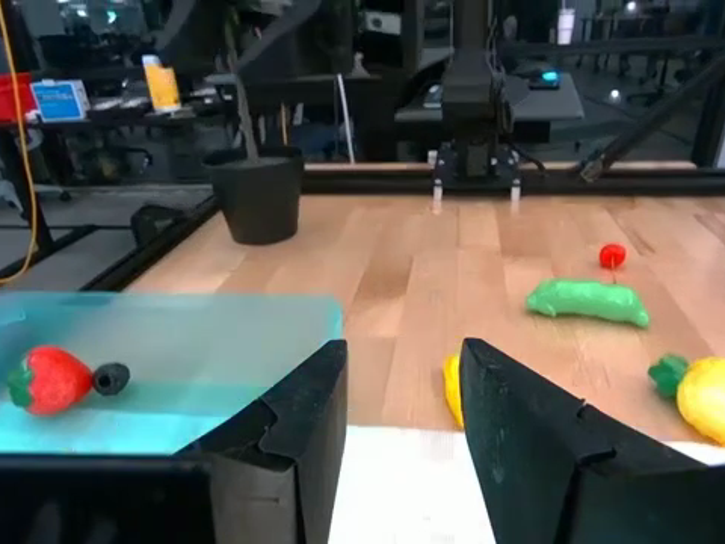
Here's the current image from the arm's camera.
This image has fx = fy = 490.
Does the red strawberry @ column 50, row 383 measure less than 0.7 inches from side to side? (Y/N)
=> N
